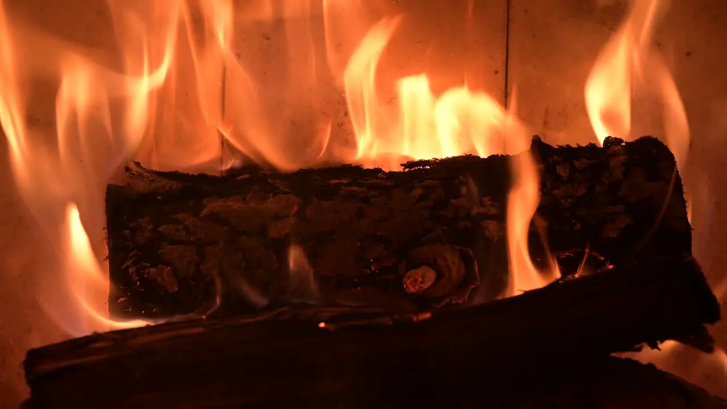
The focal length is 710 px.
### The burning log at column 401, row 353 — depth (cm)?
35.4 centimetres

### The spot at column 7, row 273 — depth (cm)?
51.7 centimetres

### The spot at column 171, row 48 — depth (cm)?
52.7 centimetres

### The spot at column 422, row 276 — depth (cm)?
40.6 centimetres

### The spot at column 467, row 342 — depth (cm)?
35.9 centimetres

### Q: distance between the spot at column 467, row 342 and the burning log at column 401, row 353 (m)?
0.034 metres

